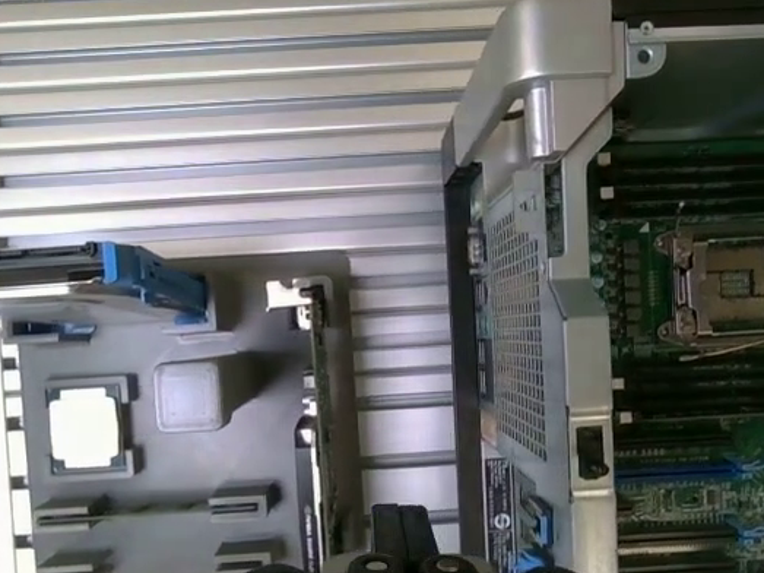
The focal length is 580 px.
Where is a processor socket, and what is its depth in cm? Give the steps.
Position in the image: (739, 287)
Edge pixels: (731, 225), (737, 343)
Span in pixels = √((737 - 731)² + (343 - 225)²) = 118 px
Actual span ≈ 7.4 cm
Depth = focal length · actual span / span in pixels = 580 · 7.4 / 118 = 36.4 cm
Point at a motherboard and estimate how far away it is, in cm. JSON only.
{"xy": [706, 255], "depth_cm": 35.6}
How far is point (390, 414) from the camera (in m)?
0.381
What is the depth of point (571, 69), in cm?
20.9
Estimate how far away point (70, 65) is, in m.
0.377
